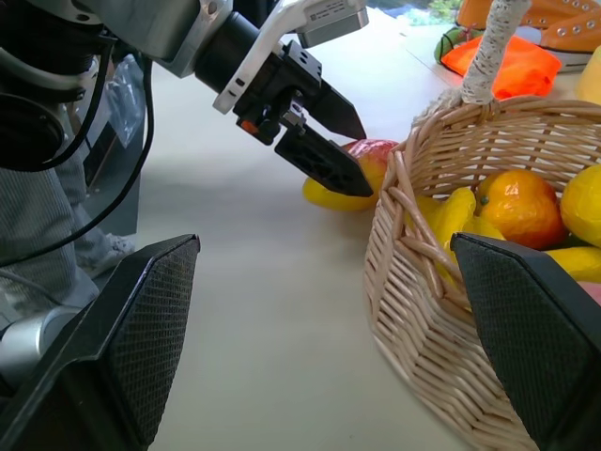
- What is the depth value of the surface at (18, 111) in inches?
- Approx. 9.8 inches.
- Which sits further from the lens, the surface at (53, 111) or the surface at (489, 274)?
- The surface at (53, 111).
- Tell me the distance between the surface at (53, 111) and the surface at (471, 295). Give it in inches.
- Approx. 11.6 inches.
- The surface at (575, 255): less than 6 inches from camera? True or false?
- False.
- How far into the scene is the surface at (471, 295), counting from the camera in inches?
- Approx. 3.7 inches.
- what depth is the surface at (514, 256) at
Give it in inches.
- Approx. 3.0 inches.
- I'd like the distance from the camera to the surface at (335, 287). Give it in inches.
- Approx. 10.0 inches.
